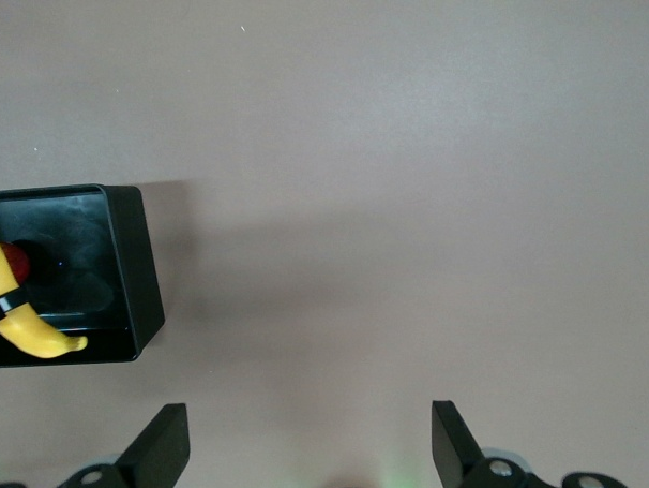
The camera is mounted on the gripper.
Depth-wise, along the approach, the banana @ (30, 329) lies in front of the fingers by 11.4 inches.
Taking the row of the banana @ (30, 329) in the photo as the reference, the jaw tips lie below it.
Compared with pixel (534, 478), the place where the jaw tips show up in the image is higher.
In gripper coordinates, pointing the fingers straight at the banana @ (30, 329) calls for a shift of 12.8 inches left and 2.0 inches down.
